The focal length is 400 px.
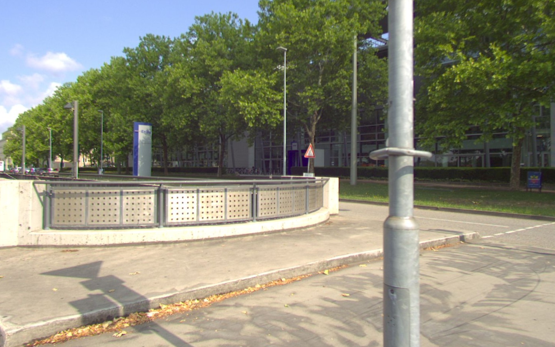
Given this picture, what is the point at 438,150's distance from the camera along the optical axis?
5200 centimetres

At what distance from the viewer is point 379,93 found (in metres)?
34.8

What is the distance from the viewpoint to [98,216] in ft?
17.5

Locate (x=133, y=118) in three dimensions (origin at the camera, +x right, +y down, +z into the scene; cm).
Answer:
(-1799, -664, 4877)

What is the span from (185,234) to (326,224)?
7.88 feet

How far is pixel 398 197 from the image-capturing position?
21.2m

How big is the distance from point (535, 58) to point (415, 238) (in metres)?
11.8

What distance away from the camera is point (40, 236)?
4987 millimetres

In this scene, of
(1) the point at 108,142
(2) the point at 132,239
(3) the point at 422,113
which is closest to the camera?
(2) the point at 132,239

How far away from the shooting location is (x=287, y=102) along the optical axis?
2620 centimetres

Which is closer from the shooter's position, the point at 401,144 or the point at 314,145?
the point at 401,144

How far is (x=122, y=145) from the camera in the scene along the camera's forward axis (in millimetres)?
46649

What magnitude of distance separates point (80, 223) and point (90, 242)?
29 centimetres

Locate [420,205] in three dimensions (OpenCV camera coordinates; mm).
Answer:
(6149, 1347, 17499)

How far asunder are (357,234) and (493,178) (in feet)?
84.8

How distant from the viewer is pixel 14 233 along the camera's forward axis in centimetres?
542

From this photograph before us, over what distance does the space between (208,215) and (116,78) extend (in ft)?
165

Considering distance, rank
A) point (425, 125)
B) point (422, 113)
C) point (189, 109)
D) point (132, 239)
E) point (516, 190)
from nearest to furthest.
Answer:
point (132, 239) → point (425, 125) → point (422, 113) → point (516, 190) → point (189, 109)

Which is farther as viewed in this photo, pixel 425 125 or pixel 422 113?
pixel 422 113

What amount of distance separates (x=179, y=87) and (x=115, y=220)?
38969 millimetres

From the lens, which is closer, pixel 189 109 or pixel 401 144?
pixel 189 109

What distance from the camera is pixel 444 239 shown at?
8.51 metres

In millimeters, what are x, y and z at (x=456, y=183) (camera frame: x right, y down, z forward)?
(13427, 677, 30530)
